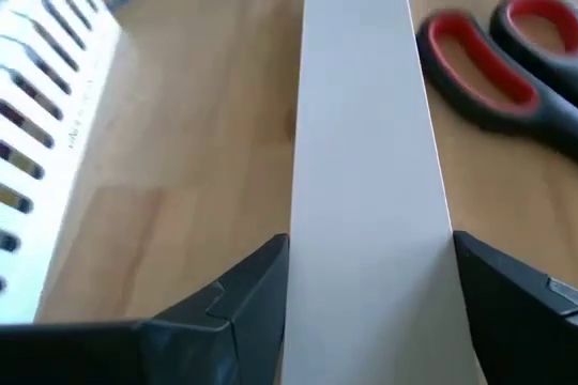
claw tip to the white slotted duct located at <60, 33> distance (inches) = 6.6
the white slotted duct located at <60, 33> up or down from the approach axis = up
